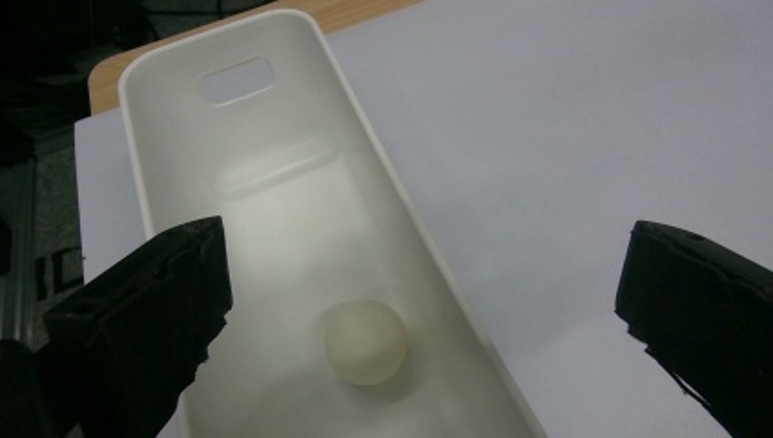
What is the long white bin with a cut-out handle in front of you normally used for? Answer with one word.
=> Storage
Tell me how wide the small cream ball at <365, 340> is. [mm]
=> 43 millimetres
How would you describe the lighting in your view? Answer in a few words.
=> Rather dim and uneven.
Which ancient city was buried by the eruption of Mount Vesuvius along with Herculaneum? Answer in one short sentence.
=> Pompeii was buried along with Herculaneum in AD 79.
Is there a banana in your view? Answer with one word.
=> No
